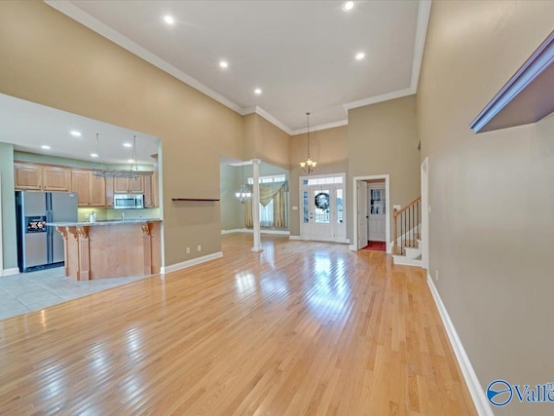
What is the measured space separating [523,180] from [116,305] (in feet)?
14.5

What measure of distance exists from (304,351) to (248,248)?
5418mm

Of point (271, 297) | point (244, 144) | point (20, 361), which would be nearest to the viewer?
point (20, 361)

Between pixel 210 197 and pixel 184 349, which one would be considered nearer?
pixel 184 349

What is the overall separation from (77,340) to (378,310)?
11.5 feet

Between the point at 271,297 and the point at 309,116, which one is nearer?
the point at 271,297

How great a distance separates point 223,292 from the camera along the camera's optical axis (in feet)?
12.2

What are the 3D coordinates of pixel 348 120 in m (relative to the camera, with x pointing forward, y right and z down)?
(7.28, 2.25, -2.80)

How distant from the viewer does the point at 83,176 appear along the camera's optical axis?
6539 millimetres

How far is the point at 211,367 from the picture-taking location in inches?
78.6

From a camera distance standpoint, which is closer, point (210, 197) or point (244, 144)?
point (210, 197)

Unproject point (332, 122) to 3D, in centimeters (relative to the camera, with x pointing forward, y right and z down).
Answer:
(821, 198, -308)

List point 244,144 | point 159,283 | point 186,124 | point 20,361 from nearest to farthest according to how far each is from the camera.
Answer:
point 20,361
point 159,283
point 186,124
point 244,144

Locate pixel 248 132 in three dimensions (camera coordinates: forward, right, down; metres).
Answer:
(6.98, -0.87, -2.30)

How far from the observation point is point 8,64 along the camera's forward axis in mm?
2798

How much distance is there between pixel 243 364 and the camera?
2024 mm

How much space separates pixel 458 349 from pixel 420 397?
29.2 inches

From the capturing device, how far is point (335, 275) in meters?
4.54

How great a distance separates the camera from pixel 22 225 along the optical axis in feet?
16.6

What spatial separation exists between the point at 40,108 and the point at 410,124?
752cm

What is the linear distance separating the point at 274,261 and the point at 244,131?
13.3 ft

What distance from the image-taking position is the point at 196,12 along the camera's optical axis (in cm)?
346

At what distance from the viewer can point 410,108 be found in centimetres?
608
